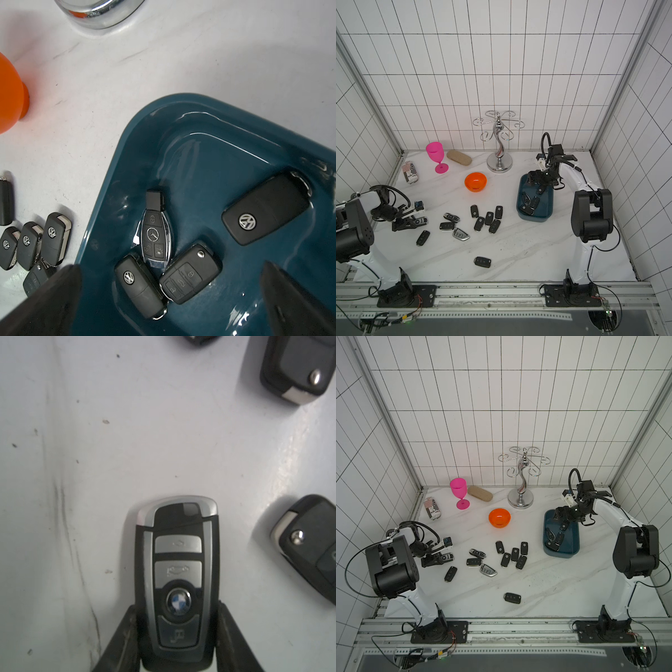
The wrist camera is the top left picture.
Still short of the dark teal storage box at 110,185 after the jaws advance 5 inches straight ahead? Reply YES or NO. NO
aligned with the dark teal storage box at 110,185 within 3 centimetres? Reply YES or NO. NO
